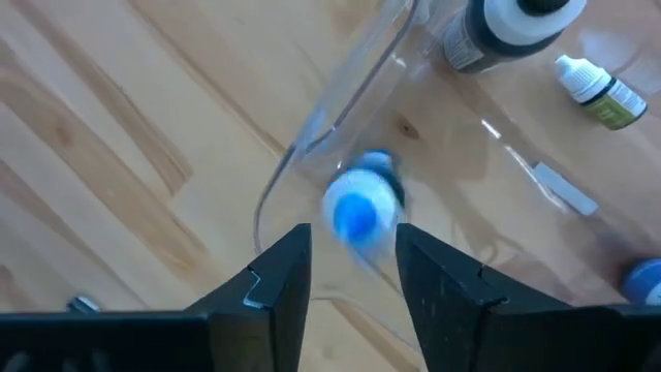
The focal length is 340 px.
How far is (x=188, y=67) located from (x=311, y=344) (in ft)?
0.75

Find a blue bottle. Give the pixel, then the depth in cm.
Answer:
(360, 210), 11.8 cm

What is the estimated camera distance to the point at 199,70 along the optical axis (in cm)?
23.5

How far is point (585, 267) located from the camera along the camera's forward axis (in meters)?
0.21

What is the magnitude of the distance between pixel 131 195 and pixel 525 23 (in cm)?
28.4

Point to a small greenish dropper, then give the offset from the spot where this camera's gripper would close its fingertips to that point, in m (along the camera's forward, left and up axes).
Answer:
(598, 88), offset (0.064, -0.129, 0.069)

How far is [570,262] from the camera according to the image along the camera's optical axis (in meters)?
0.21

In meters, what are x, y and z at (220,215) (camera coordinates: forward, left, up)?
(0.259, 0.083, -0.023)

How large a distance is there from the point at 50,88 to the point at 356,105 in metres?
0.24

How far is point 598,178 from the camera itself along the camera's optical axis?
20.0cm

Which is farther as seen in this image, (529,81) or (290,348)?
(529,81)

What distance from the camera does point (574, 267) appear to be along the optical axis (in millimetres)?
214

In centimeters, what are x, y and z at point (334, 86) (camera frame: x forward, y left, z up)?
(21.9, -0.3, 6.4)

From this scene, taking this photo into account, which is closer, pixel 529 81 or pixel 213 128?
pixel 529 81

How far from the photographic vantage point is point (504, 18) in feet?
0.36

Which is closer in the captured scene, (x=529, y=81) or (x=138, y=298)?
(x=529, y=81)

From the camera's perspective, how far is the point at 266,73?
0.741ft

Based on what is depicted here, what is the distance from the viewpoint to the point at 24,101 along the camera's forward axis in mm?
274

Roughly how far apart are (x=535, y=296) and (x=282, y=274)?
0.161ft
